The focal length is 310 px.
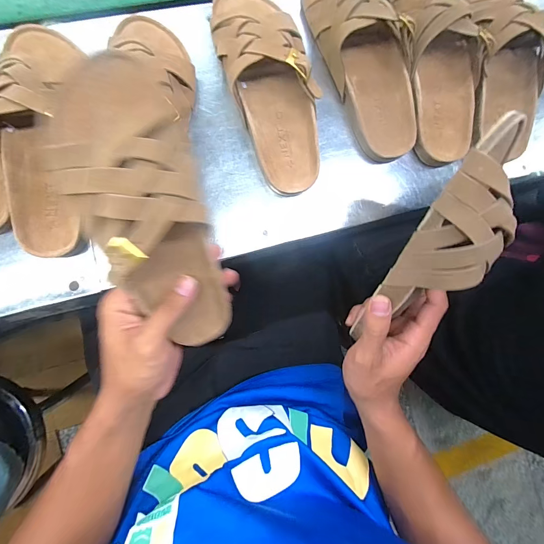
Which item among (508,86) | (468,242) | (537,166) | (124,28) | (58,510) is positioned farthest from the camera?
(537,166)

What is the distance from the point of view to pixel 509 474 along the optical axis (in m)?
1.24

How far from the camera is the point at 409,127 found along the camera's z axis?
355 mm

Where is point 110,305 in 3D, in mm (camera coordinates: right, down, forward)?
(-145, 28, 282)

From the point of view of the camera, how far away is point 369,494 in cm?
36.8

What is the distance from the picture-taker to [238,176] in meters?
0.35

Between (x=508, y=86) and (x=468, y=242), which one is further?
(x=508, y=86)

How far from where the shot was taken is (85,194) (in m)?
0.21

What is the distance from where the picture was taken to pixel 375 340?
29.5 centimetres

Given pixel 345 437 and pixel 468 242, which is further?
pixel 345 437

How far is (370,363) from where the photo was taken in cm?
30.2

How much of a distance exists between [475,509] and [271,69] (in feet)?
5.26

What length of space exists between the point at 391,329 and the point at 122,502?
1.075 feet

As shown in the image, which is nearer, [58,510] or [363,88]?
[58,510]

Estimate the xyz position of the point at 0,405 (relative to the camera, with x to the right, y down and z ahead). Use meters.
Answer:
(-0.476, 0.232, 0.566)

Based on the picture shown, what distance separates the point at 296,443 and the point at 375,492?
133 mm

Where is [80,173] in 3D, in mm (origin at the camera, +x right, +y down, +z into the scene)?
(-128, -67, 204)

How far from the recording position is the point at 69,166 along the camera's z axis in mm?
206

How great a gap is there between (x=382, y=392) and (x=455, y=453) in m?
0.94

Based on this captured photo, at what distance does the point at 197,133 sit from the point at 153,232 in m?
0.19

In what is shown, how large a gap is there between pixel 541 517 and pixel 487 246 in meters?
1.63

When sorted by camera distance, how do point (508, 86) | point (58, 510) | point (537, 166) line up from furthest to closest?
1. point (537, 166)
2. point (508, 86)
3. point (58, 510)

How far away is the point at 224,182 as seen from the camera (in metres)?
0.35
